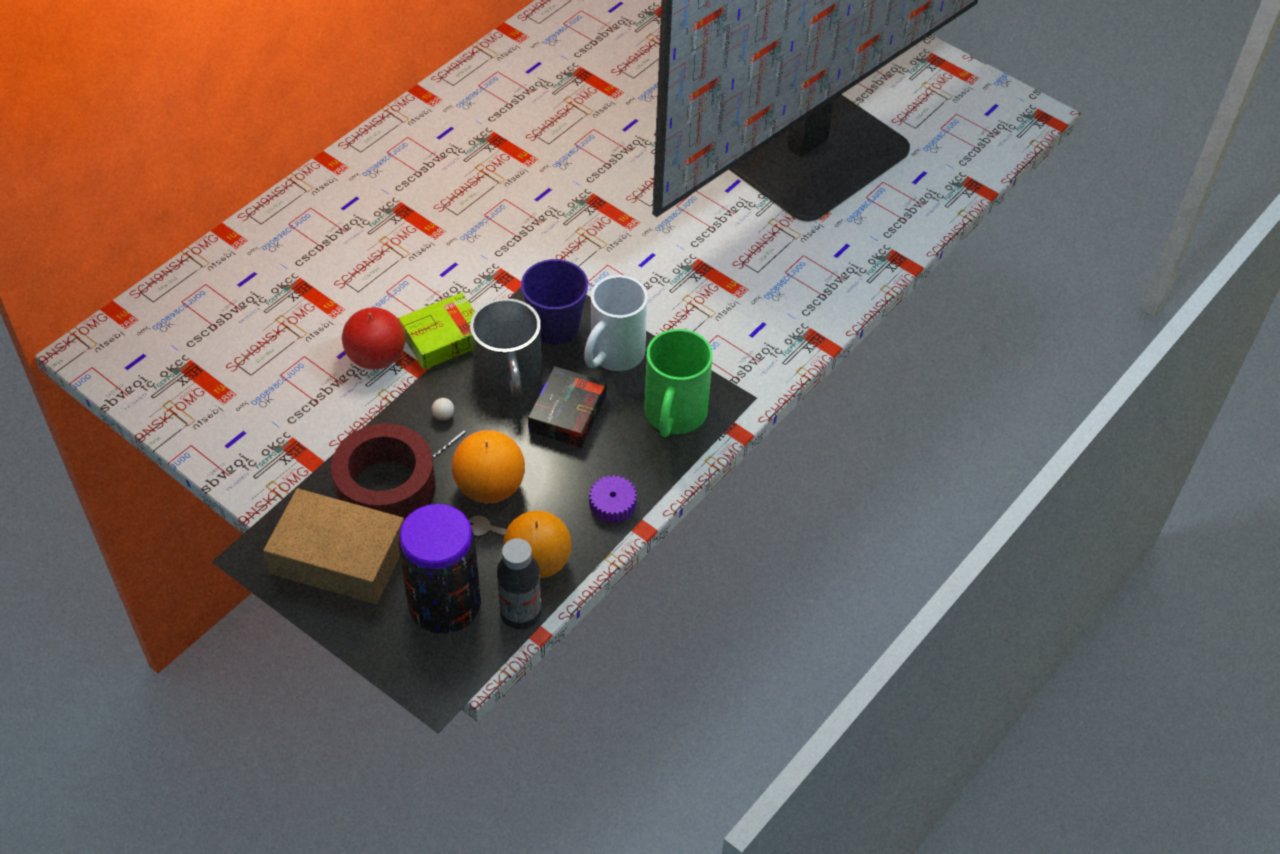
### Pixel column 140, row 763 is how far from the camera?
2.54 metres

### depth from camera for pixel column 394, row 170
2.24 metres

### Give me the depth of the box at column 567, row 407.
1.96 metres

